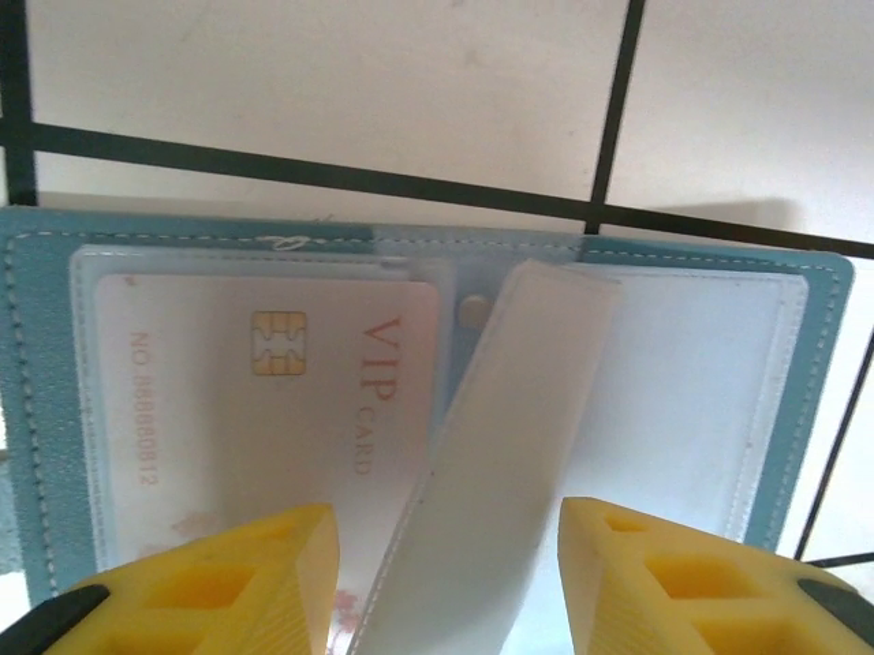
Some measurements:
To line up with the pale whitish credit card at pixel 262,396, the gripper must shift left.
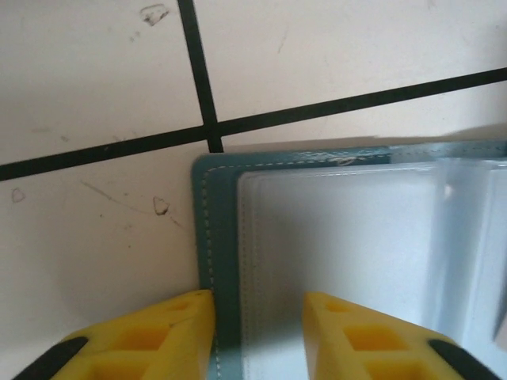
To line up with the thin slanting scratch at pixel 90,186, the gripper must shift left.
